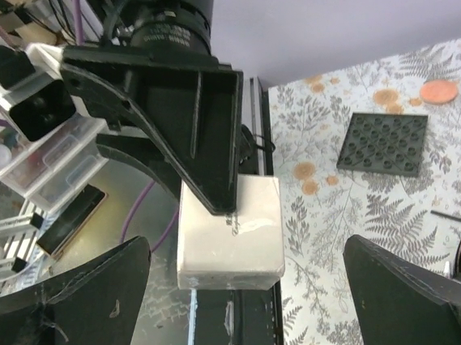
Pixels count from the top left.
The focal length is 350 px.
Prompt: One statement says the dark square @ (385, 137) is right of the image centre; another says it is left. Which should be rejected, the first or the second?
Response: The second

Prompt: Which way should the dark square be pushed to move it toward the middle of the photo, right or left?
Response: Left

